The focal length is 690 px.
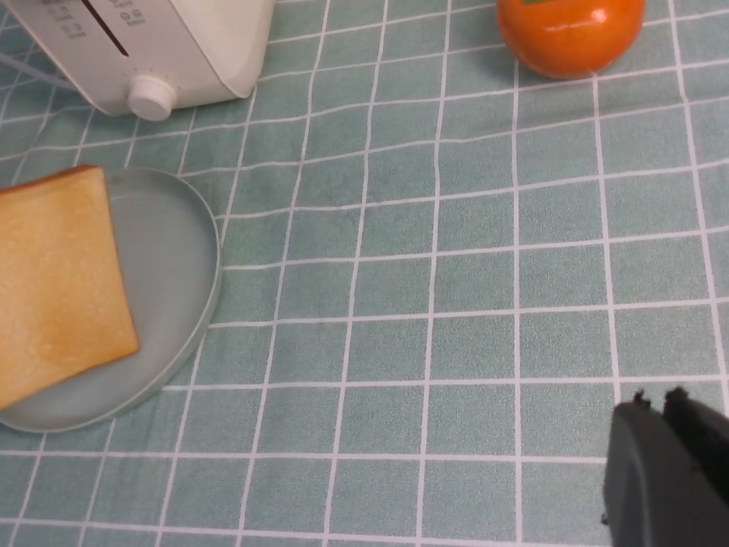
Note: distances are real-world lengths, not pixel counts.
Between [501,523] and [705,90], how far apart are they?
0.938 ft

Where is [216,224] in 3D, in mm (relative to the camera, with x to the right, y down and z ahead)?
(-99, -33, 461)

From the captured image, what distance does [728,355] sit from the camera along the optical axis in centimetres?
34.4

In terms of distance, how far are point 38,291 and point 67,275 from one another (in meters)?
0.017

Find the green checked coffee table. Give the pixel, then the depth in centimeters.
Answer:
(493,266), 40.6 centimeters

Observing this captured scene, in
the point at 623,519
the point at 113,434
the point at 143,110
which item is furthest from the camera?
the point at 143,110

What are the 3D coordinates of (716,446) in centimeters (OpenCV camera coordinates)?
(5.1, 2.5, 10.0)

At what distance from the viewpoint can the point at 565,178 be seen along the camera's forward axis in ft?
1.377

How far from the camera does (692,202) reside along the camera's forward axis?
15.29 inches

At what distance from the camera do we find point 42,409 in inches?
17.54

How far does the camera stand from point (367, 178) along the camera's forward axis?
0.466 meters

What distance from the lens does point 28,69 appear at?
624 millimetres

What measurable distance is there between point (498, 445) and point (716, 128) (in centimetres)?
22.9

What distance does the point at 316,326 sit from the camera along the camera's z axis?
422 mm

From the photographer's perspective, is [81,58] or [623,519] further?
[81,58]

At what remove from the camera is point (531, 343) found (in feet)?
1.235

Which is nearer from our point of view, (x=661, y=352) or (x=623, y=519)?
(x=623, y=519)

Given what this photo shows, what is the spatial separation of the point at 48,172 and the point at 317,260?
0.260 m
